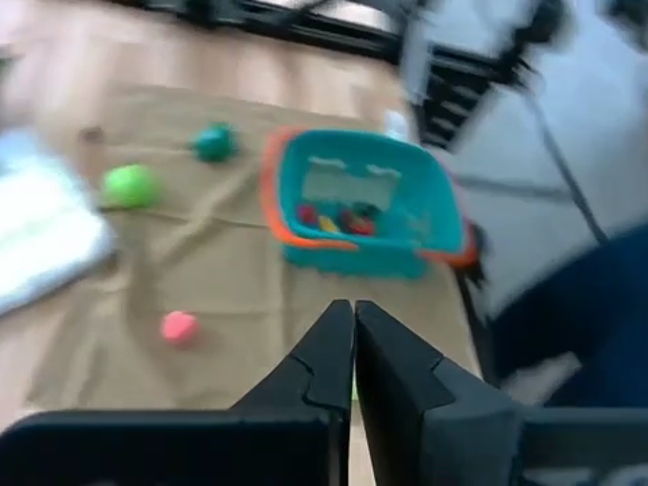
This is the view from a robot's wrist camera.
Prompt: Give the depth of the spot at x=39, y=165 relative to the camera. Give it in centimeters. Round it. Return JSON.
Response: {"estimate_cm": 47}

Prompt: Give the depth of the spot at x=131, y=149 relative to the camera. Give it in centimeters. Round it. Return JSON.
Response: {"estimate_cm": 54}

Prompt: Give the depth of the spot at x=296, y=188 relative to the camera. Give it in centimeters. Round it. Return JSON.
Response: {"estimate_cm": 56}

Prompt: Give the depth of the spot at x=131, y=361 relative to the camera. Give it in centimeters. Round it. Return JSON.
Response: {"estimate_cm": 41}

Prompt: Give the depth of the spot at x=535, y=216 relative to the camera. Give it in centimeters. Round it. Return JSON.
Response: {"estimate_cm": 211}

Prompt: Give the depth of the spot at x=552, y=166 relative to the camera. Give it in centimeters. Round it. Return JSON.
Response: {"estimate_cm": 239}

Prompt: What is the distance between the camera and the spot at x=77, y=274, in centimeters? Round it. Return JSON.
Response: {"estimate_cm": 43}

